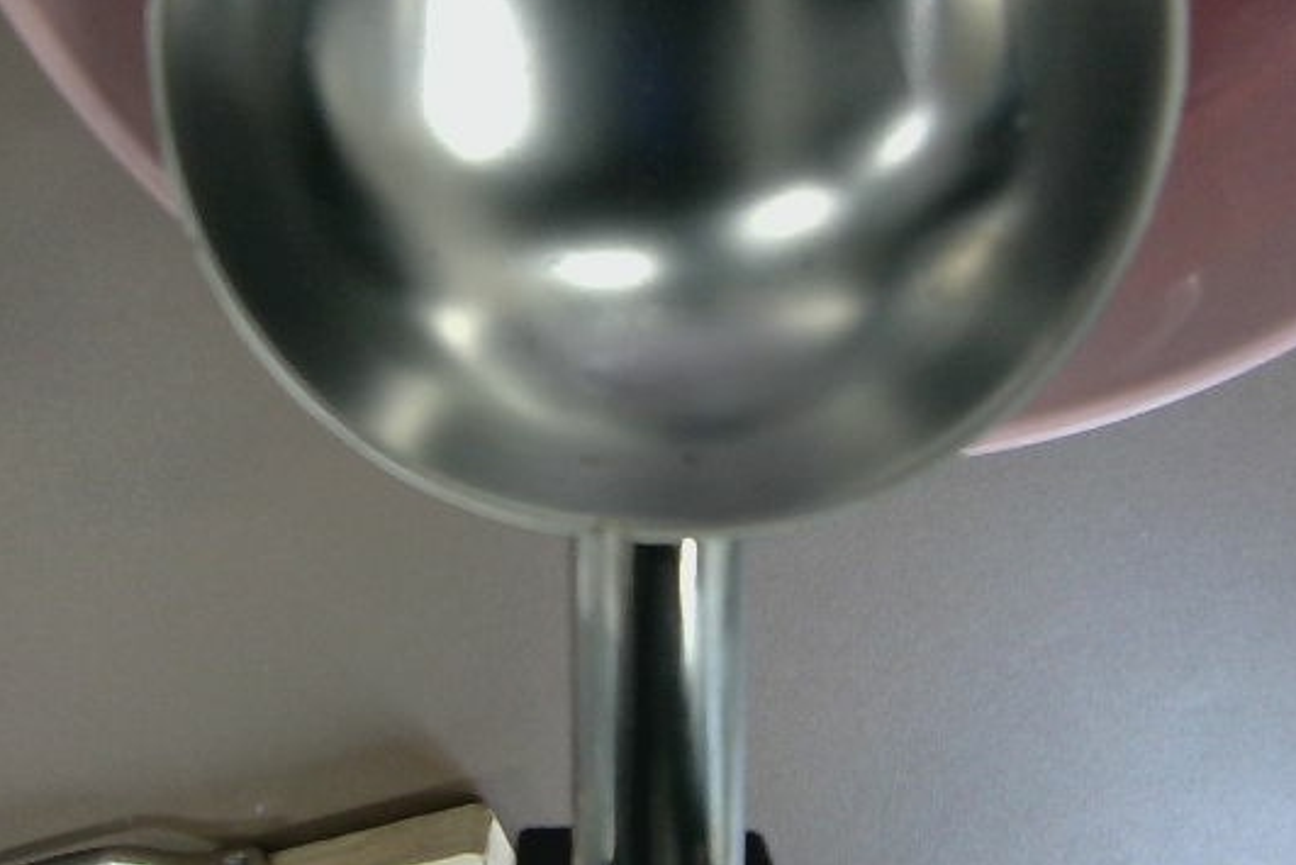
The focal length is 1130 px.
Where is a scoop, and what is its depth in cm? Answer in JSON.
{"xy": [668, 86], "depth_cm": 11.7}
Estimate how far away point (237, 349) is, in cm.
24.1
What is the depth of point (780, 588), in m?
0.260
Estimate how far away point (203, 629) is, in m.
0.269
